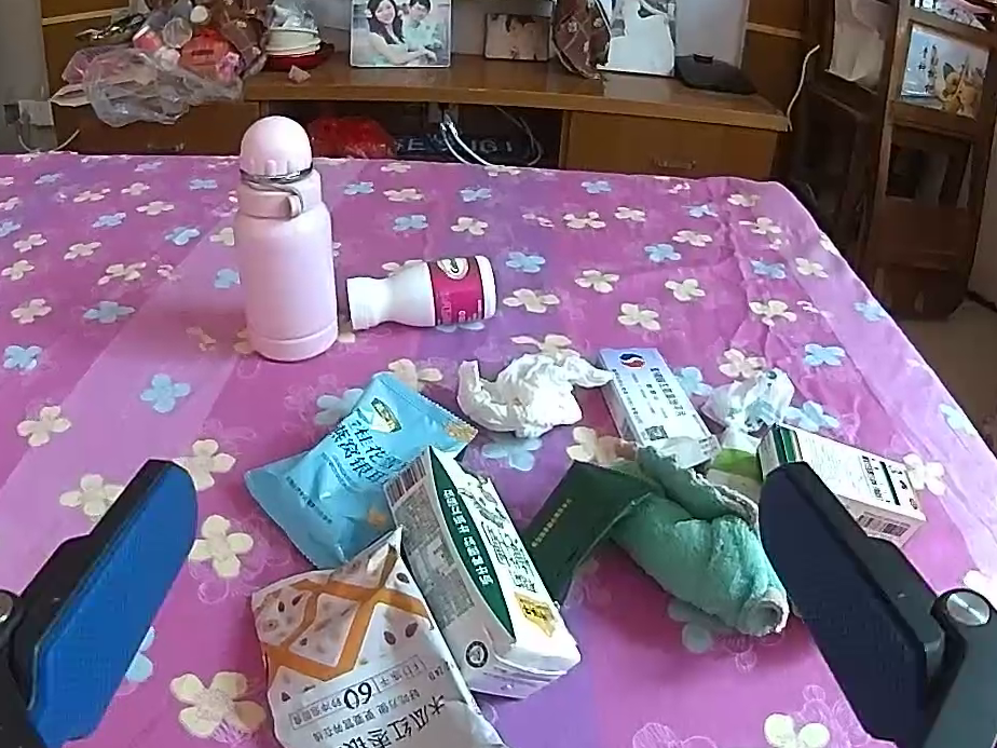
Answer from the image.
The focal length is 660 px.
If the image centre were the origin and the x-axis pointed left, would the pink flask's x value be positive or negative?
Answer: positive
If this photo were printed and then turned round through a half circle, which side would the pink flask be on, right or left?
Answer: right
